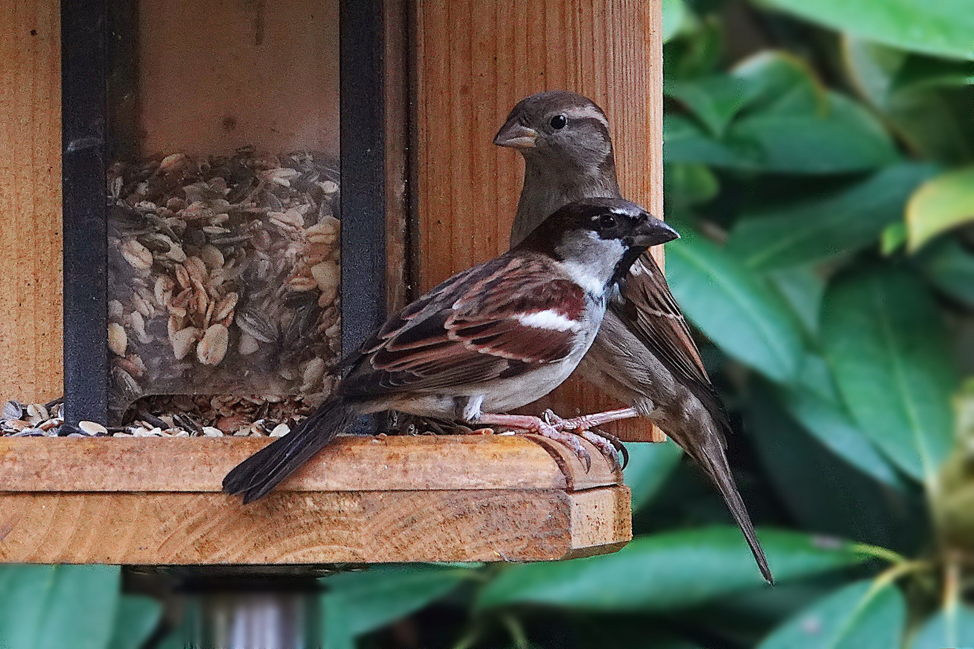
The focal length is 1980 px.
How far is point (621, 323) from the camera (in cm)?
57.3
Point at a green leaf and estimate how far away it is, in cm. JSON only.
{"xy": [667, 570], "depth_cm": 66.1}
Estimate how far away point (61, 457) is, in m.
0.478
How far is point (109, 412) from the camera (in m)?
0.531
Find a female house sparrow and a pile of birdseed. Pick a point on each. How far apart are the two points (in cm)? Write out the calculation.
Female house sparrow: pixel (642, 304), depth: about 57.4 cm
Pile of birdseed: pixel (222, 276), depth: about 53.7 cm
Difference across the image: about 11.7 cm
Depth difference = 57.4 - 53.7 = 3.7 cm
Distance = sqrt(difference across the image^2 + depth difference^2) = sqrt(11.7^2 + 3.7^2) = 12.3 cm
